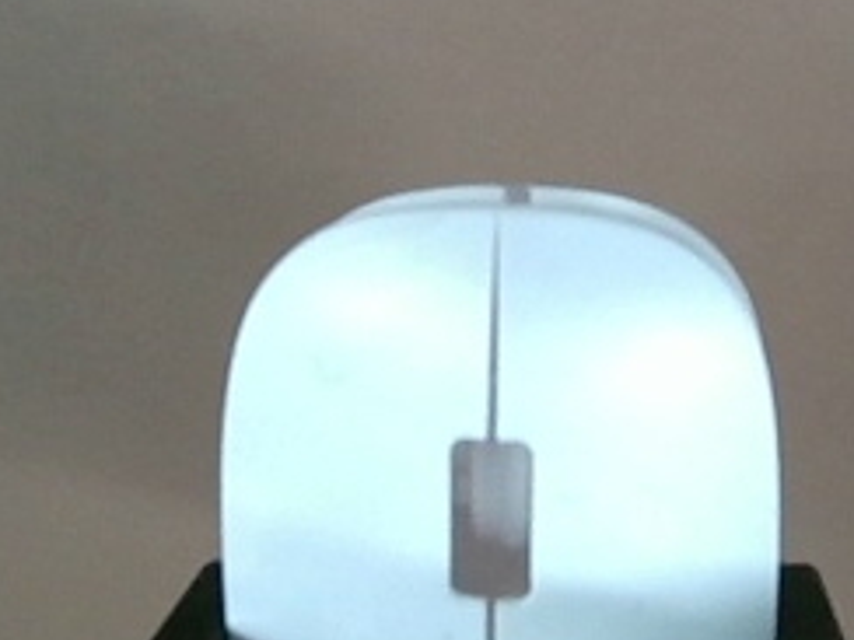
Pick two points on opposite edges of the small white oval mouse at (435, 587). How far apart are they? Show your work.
Real span ≈ 5.4 cm
Endpoints: (225, 587), (775, 587)
Span in the image = 775 − 225 = 550 px
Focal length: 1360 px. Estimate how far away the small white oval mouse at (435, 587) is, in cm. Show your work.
Depth = focal length × real span / span in the image = 1360 × 5.4 / 550 = 13.4 cm
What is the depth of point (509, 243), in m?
0.129
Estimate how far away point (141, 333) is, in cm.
33.6
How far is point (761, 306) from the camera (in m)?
0.322
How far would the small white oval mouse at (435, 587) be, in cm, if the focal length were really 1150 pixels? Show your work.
Depth = focal length × real span / span in the image = 1150 × 5.4 / 550 = 11.3 cm
